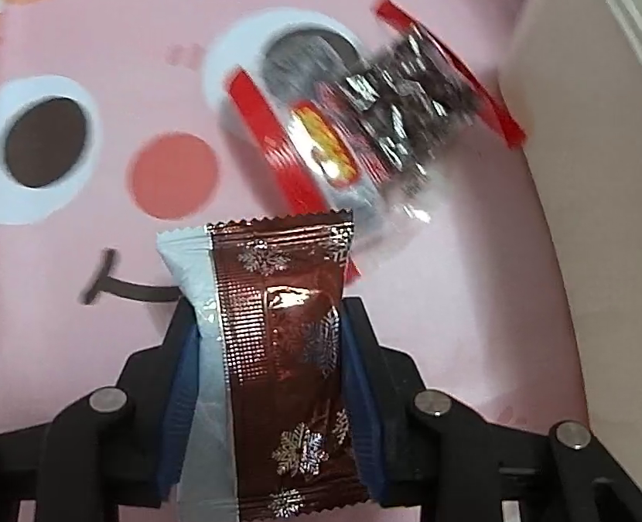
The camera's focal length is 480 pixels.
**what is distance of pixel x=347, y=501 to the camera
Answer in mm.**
approx. 111 mm

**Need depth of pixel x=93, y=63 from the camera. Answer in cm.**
approx. 16.8 cm

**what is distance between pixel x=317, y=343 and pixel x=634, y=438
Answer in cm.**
approx. 10.3 cm

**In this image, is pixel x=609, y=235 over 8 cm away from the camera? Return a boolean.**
true

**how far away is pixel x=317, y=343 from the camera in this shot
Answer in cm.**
approx. 10.9 cm

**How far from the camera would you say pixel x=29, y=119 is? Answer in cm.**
approx. 16.0 cm

